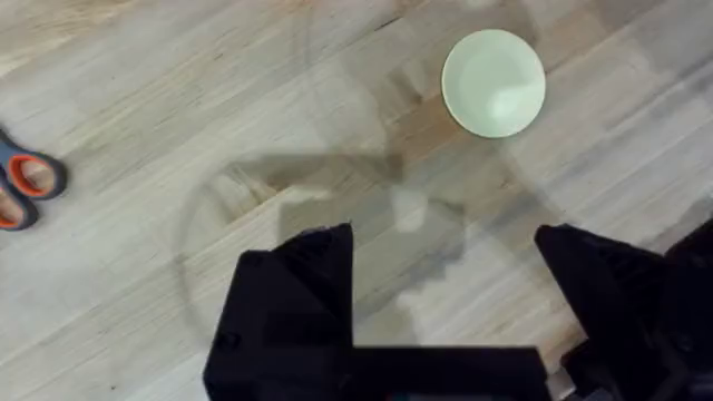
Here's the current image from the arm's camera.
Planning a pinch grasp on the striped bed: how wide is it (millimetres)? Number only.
no striped bed in this image
